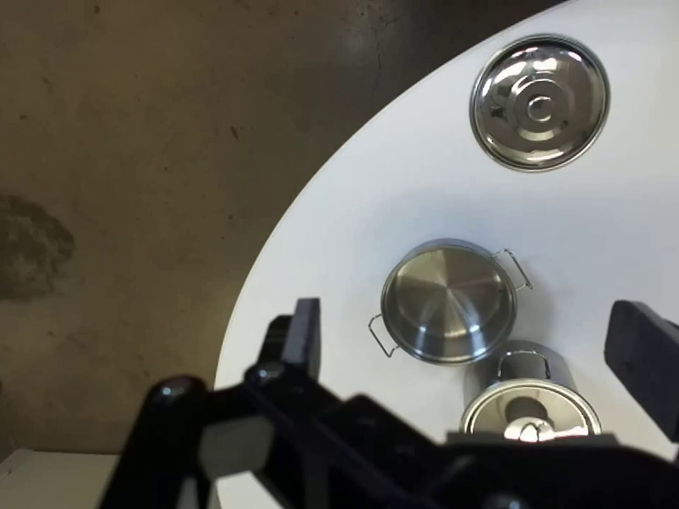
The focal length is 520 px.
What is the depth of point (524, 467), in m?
0.091
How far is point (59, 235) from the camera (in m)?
1.375
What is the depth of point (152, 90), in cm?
118.6
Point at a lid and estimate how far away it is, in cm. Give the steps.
Pixel: (539, 97)
Opposite edges: (471, 103), (607, 103)
Size in the image = 607 - 471 = 136 px
Real size ≈ 9.0 cm
Depth = focal length · real size / size in the image = 520 · 9.0 / 136 = 34.4 cm
